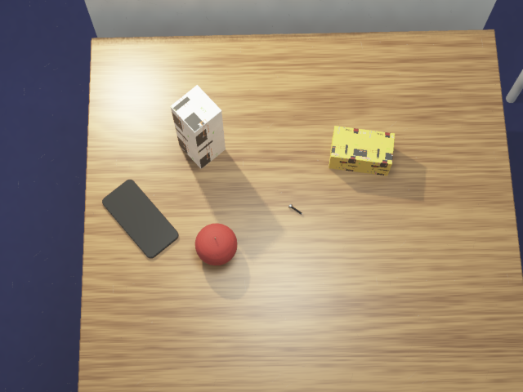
Which of the two, the phone near <140, 218> or pixel <2, 243>, is further from the camera?
A. pixel <2, 243>
B. the phone near <140, 218>
-> A
Which of the two, the box near <198, 126> or pixel <375, 3>, is further from the camera?
A. the box near <198, 126>
B. pixel <375, 3>
-> B
Depth estimate for pixel <493, 230>, please.
A. 2.0 ft
B. 2.9 ft
C. 4.2 ft
D. 6.0 ft
-> D
Check whether the distance from the camera to pixel <142, 202> exceeds 3 ft.
A. Yes
B. No
-> A
Distance of the box near <198, 126> relative to the phone near <140, 218>?
A. 0.5 ft
B. 0.8 ft
-> B
Estimate the distance that separates pixel <141, 222> and pixel <2, 243>.
A. 5.7 ft
B. 3.0 ft
-> B
If I'm looking through this camera, how far away is pixel <130, 224>?
A. 6.0 ft
B. 3.1 ft
-> A
